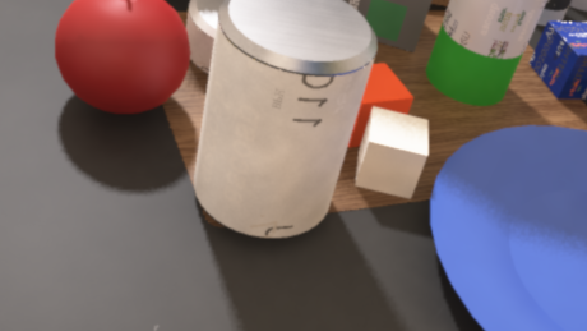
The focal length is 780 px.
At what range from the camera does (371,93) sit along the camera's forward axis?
45.6 centimetres

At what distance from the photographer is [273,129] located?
351 mm

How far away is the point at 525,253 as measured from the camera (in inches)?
16.71

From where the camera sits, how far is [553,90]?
0.567 m

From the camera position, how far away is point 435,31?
0.604 metres

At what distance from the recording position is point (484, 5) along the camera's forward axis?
49.0 cm

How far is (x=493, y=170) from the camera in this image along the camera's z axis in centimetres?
46.3

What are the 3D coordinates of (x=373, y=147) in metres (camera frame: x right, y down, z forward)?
(0.044, -0.010, 0.428)

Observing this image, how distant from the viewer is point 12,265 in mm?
362

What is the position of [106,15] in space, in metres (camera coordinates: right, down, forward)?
(-0.096, -0.077, 0.413)

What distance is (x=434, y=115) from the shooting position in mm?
516

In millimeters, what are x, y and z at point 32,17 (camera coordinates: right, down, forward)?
(-165, -94, 511)

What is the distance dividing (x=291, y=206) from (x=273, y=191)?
0.015m
